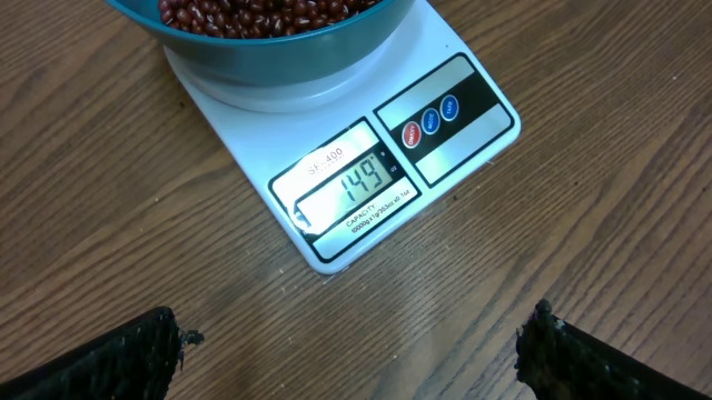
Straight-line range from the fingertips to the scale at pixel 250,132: 144 millimeters.
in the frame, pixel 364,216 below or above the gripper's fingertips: Above.
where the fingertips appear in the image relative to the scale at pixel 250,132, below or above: Below.
